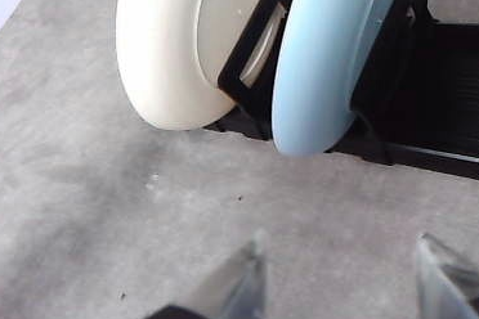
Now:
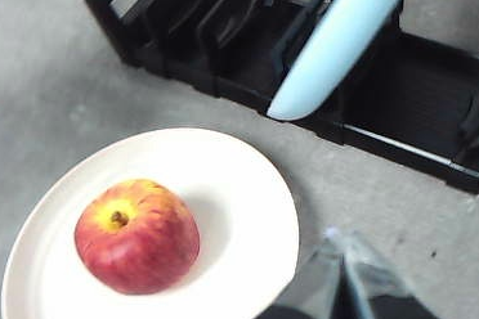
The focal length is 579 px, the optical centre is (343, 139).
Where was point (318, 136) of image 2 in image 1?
[365, 160]
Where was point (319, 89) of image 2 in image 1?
[312, 122]
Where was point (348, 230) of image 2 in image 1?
[405, 261]
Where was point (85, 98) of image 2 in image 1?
[157, 166]
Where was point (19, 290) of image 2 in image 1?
out of view
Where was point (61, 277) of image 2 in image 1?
out of view
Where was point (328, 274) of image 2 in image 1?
on the gripper
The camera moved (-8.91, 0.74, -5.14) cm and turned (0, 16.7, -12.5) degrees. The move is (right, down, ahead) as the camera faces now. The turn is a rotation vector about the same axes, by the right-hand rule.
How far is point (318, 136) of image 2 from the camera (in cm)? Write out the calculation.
Match in image 1: (365, 160)
Lens distortion: small
With the camera's turn undone = (365, 160) rotated by (0, -16.7, 12.5) degrees = (189, 146)
Parallax in x = 189 - 318 = -129 px
Pixels from centre = 189 - 343 = -154 px
Depth = (focal length · move right - pixels from centre · move ahead) / parallax = (579 · (-8.91) - (-154) · (-5.14)) / (-129) = (-5158.89 - 791.56) / (-129) = -5950.45 / (-129) = 46.1 cm
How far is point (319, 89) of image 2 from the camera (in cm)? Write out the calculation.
Match in image 1: (312, 122)
Lens distortion: small
With the camera's turn undone = (312, 122) rotated by (0, -16.7, 12.5) degrees = (141, 95)
Parallax in x = 141 - 319 = -178 px
Pixels from centre = 141 - 343 = -202 px
Depth = (focal length · move right - pixels from centre · move ahead) / parallax = (579 · (-8.91) - (-202) · (-5.14)) / (-178) = (-5158.89 - 1038.28) / (-178) = -6197.17 / (-178) = 34.8 cm
